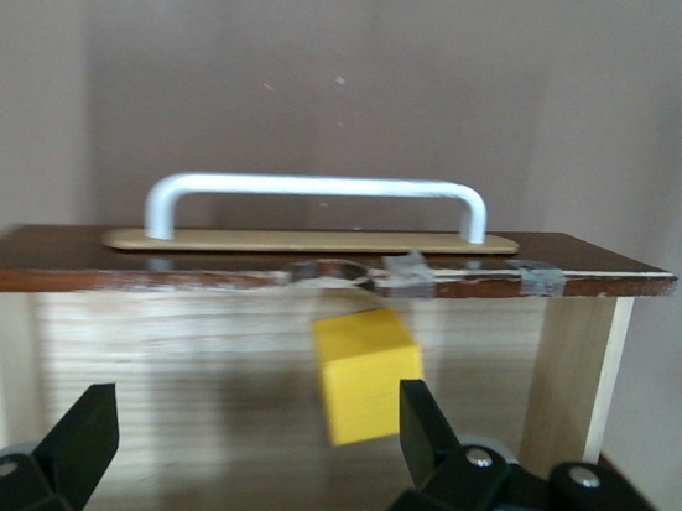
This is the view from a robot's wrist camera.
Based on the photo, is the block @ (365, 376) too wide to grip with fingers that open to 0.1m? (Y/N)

N.

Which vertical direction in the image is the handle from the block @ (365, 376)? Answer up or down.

Up.

